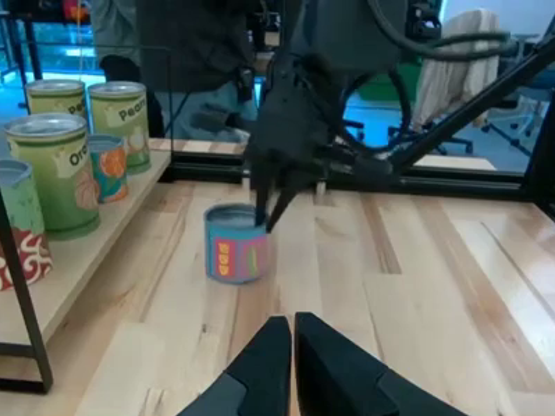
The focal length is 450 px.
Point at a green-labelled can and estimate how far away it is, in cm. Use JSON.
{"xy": [56, 96], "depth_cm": 47.7}
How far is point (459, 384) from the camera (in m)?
0.346
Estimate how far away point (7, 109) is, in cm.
334.9
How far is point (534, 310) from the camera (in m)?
0.428
